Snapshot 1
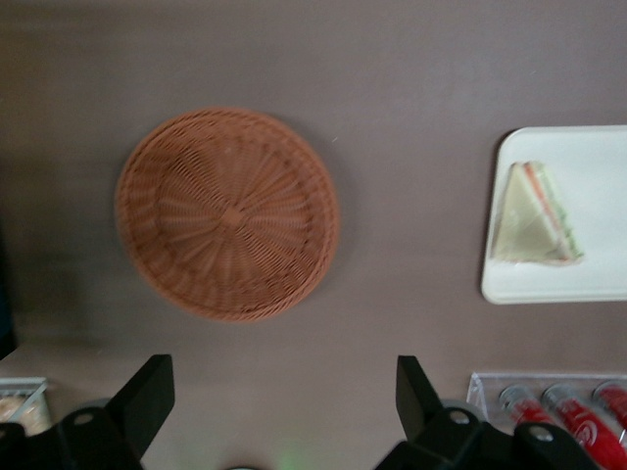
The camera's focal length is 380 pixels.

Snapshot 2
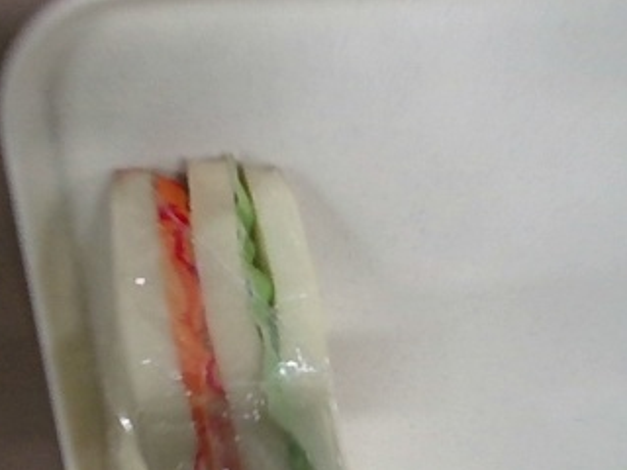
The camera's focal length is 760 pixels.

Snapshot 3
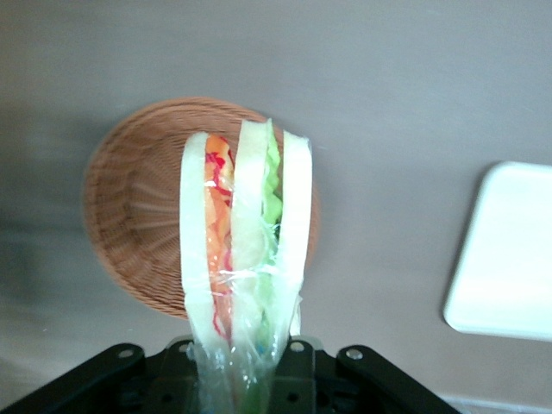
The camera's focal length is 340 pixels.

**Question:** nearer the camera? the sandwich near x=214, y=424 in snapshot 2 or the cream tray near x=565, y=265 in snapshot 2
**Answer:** sandwich

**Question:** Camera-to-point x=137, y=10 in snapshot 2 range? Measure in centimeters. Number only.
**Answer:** 19.4

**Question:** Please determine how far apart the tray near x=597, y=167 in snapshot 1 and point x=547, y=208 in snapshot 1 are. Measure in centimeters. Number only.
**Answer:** 8.5

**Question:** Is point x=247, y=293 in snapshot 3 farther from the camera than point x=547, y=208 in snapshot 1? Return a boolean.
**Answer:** false

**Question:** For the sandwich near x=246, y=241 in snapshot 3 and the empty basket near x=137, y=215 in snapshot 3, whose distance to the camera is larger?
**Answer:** empty basket

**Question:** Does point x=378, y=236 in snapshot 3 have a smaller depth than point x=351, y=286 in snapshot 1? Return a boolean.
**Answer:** true

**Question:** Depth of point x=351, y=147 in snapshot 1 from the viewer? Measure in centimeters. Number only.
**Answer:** 52.3

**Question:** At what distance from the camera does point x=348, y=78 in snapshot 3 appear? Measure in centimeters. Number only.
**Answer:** 41.9

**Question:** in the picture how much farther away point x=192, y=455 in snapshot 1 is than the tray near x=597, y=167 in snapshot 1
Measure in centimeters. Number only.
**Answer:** 16.7

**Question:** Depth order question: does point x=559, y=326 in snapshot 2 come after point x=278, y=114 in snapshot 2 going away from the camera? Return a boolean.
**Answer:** true

